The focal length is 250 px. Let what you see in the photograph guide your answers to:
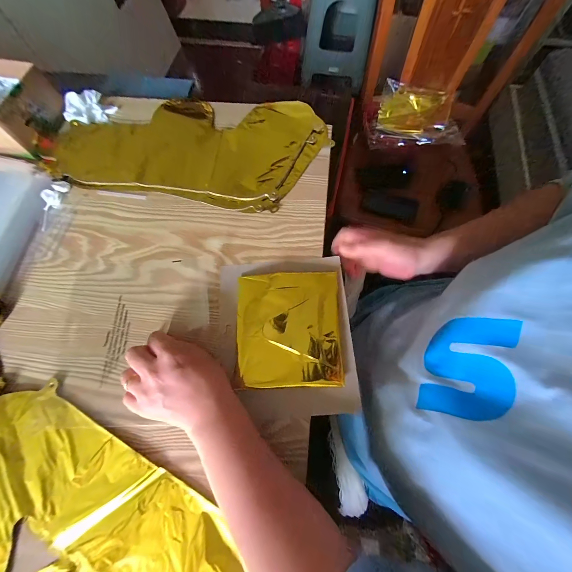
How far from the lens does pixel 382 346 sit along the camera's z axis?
33.2 cm

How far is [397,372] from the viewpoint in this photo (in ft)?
0.858

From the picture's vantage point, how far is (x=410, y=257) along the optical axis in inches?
11.90

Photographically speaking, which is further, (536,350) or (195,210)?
(195,210)

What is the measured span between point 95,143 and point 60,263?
0.215 metres

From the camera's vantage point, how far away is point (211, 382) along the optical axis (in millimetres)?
248

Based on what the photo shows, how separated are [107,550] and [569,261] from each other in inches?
18.22

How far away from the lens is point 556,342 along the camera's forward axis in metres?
0.153

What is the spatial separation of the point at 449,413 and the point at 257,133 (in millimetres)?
445

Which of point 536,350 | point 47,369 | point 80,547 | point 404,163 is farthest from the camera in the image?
point 404,163

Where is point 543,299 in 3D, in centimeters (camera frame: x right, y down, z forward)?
(17.0, 0.9, 16.4)

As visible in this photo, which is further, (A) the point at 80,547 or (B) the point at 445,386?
(A) the point at 80,547

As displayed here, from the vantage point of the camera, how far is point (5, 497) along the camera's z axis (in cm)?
26.4

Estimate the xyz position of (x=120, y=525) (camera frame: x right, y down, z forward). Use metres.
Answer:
(-0.167, 0.243, 0.251)

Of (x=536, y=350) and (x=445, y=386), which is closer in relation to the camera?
(x=536, y=350)

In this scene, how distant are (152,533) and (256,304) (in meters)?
0.252

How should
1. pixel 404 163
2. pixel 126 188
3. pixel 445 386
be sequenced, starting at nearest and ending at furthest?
pixel 445 386 < pixel 126 188 < pixel 404 163

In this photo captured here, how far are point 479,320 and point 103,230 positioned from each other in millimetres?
470

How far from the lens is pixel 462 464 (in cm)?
15.7

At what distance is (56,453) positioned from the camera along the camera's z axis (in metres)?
0.276

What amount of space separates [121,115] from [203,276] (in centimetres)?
35.9

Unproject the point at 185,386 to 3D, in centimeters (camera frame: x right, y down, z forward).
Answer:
(-9.8, 9.8, 24.1)

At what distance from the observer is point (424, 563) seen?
0.194 metres
